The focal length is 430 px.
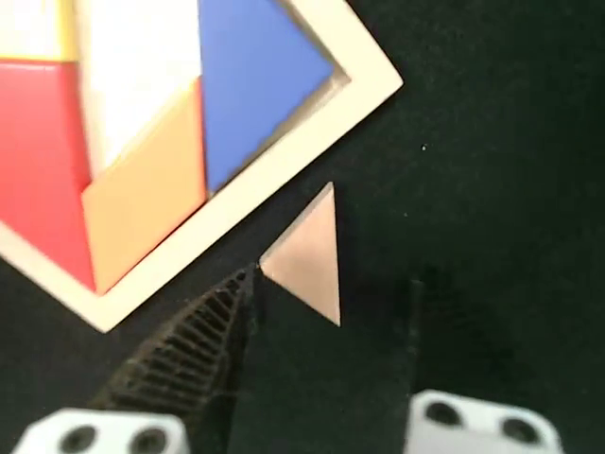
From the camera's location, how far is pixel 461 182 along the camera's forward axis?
0.444ft

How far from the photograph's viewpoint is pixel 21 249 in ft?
0.440

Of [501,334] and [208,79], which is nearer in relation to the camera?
[208,79]

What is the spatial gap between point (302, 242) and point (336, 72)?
48 millimetres

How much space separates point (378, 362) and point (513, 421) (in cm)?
8.9

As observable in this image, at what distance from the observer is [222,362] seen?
0.302 feet

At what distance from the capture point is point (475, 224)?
141mm

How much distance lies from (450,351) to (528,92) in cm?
8.2

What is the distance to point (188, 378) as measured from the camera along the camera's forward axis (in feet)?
0.286

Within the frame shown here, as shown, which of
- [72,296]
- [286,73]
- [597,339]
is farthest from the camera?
[597,339]

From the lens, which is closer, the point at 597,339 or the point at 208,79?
the point at 208,79

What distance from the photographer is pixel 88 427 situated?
0.074 metres

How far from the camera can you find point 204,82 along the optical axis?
0.381 feet

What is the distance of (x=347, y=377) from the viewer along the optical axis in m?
0.164

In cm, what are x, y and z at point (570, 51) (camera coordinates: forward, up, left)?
(12.2, 4.8, -7.7)

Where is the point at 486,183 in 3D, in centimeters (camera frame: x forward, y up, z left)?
(13.6, 1.2, -6.0)

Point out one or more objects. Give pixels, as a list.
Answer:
- small pink triangle (307, 254)

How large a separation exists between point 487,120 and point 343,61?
0.157 ft
